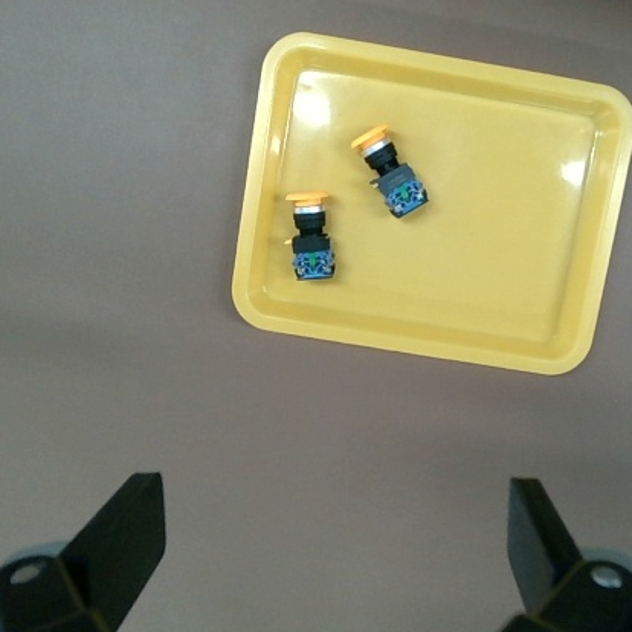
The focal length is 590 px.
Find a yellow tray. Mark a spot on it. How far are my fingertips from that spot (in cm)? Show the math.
Where the fingertips would meet: pixel (342, 490), depth ≈ 16.4 cm
Yellow tray: pixel (487, 277), depth ≈ 56.3 cm
Forward = object depth - fingertip depth = 56.3 - 16.4 = 39.9 cm
Right of the fingertips ≈ 11.2 cm
Down from the fingertips ≈ -5.8 cm
Straight-line distance = √(forward² + right² + down²) = √(39.9² + 11.2² + (-5.8)²) = 41.8 cm
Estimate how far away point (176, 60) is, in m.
0.538
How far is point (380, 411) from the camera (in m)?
0.577
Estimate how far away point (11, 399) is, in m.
0.573
